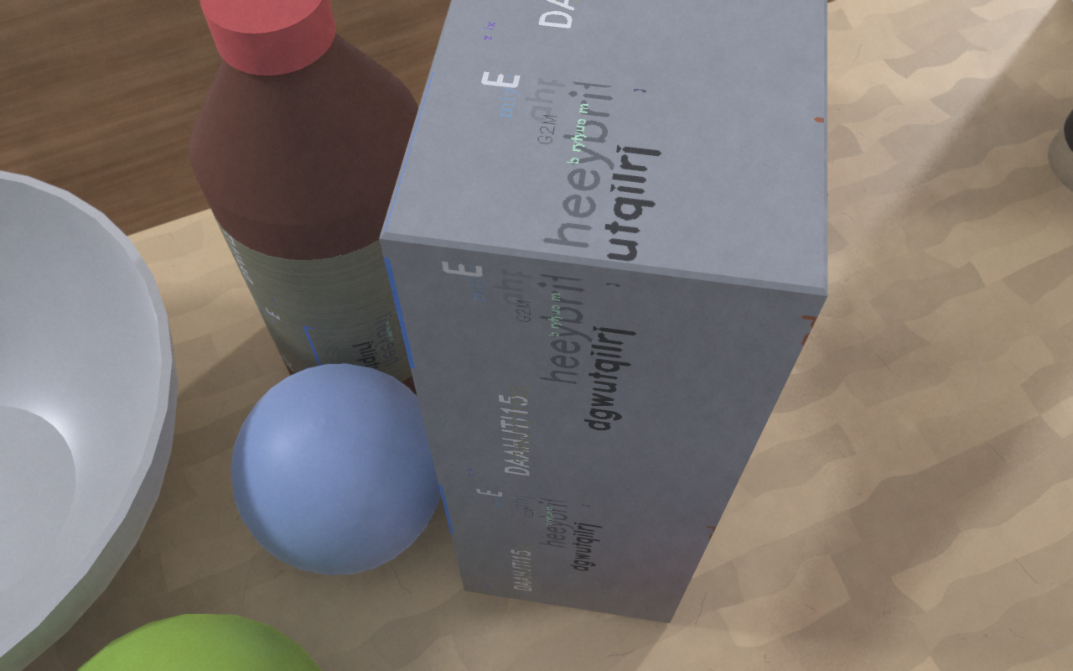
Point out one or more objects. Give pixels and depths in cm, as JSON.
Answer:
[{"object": "ball", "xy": [335, 470], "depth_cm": 26.7}, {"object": "box", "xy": [607, 278], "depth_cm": 14.4}]

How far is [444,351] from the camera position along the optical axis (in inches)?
6.80

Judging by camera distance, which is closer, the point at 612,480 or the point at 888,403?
the point at 612,480

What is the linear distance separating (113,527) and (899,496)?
254 mm

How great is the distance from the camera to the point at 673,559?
0.827 feet

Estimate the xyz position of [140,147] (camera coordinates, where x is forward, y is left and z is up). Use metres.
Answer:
(0.768, 0.325, 0.154)

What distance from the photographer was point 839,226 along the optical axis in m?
0.39

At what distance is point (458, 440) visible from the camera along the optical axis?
0.21 metres

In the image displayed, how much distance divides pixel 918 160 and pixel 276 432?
11.72 inches

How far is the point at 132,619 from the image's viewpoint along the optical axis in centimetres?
30.8

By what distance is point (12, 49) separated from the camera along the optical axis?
2.149 ft

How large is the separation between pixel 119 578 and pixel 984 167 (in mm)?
381

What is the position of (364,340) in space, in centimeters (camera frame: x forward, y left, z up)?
(30.5, 5.6, -0.2)

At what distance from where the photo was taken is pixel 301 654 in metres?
0.26

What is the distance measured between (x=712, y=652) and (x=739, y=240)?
199 millimetres

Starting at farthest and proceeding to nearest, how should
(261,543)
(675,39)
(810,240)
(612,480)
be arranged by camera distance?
(261,543)
(612,480)
(675,39)
(810,240)

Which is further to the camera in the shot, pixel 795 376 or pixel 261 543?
pixel 795 376

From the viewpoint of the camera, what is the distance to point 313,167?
0.802ft
